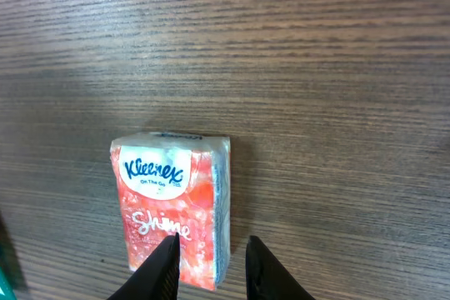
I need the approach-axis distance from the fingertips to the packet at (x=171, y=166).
1.1 in

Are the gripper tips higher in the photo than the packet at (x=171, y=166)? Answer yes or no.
no

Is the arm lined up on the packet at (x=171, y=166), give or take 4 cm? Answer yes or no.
yes

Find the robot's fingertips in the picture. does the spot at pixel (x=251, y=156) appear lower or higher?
higher

